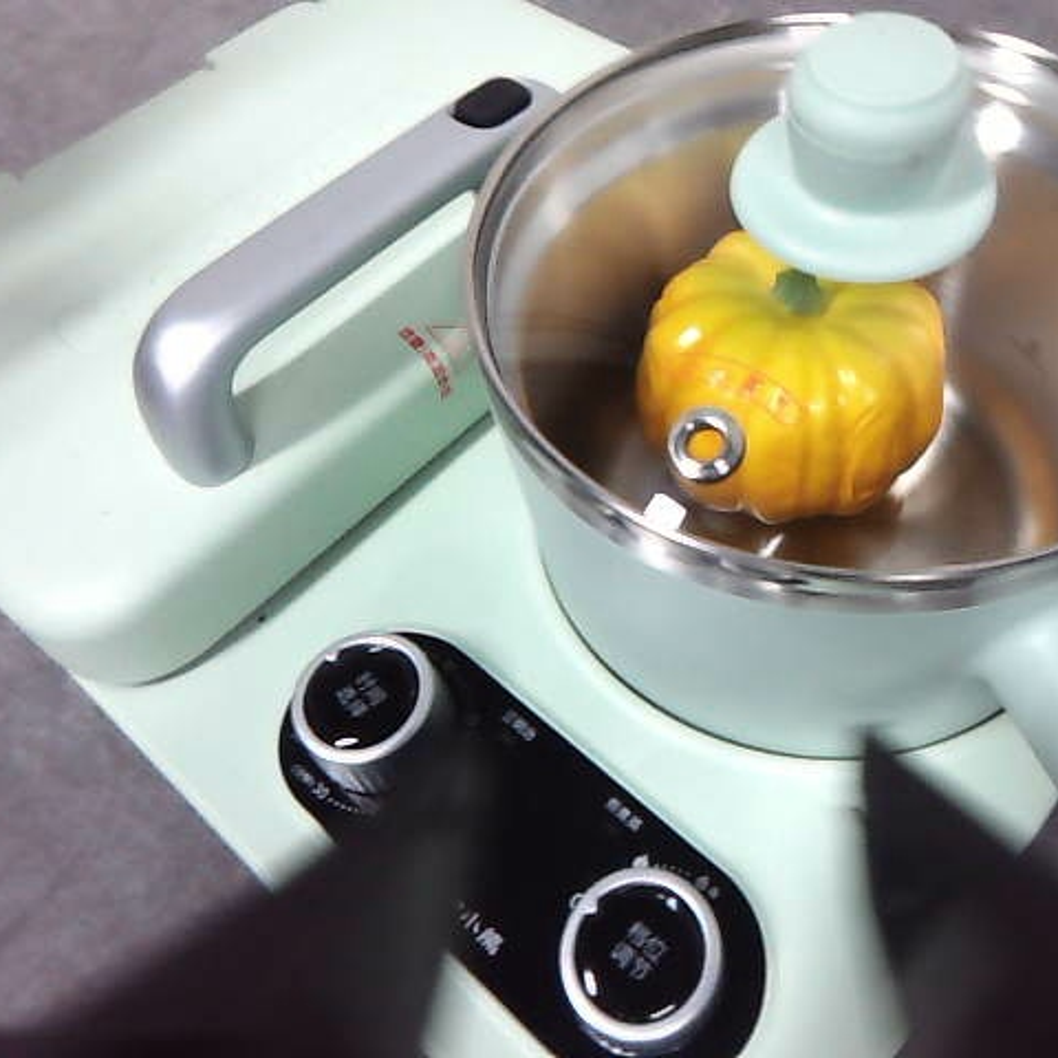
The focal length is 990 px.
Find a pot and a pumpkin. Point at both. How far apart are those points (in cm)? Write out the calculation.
Pot: pixel (710, 640), depth: about 19.4 cm
Pumpkin: pixel (821, 422), depth: about 23.8 cm
Offset in the image plane: about 5.5 cm
Depth offset = 23.8 - 19.4 = 4.4 cm
Straight-line distance = sqrt(offset in the image plane^2 + depth offset^2) = sqrt(5.5^2 + 4.4^2) = 7.0 cm
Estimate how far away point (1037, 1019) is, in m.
0.074
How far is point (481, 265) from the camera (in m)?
0.207
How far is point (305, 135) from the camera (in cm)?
31.9
